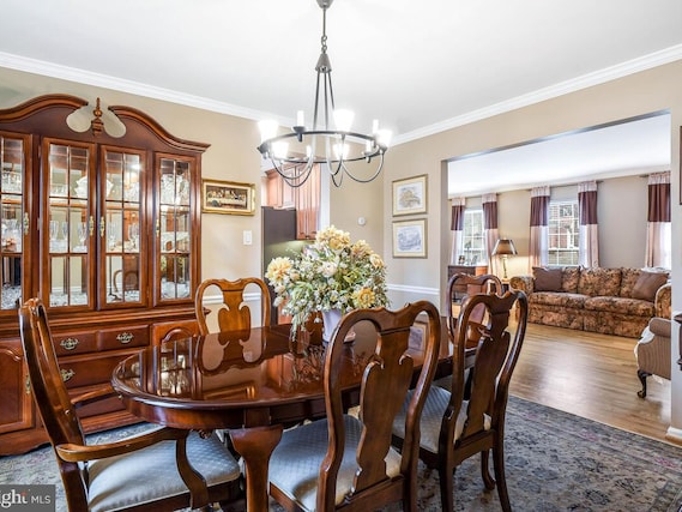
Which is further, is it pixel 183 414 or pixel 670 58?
pixel 670 58

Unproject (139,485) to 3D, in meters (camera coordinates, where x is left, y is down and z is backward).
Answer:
(0.66, 0.75, -1.33)

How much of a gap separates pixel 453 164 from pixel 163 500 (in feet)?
19.4

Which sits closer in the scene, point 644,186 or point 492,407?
point 492,407

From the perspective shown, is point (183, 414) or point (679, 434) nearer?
point (183, 414)

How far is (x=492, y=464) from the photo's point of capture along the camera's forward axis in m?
2.28

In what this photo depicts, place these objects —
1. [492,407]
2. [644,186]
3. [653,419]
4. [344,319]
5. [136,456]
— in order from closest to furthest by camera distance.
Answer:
1. [344,319]
2. [136,456]
3. [492,407]
4. [653,419]
5. [644,186]

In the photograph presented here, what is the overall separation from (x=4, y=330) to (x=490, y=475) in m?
2.88

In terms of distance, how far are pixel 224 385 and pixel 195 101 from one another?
2806mm

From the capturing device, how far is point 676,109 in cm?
247

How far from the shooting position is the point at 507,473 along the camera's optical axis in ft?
7.08

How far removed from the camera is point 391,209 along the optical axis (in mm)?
4559

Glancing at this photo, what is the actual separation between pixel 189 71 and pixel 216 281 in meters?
1.60

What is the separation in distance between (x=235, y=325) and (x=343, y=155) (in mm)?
1257

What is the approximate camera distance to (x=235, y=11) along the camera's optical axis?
7.11 feet

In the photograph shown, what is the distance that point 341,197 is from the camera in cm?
430

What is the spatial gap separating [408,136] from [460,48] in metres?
1.80

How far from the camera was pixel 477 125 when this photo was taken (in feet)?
12.0

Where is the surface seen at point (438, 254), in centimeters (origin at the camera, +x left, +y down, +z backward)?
(-101, -1, -408)

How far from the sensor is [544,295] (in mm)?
6272

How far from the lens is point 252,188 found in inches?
147

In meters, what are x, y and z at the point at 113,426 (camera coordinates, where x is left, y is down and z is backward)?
(1.51, 1.13, -2.69)

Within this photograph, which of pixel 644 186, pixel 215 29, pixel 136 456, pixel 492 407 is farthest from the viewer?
pixel 644 186
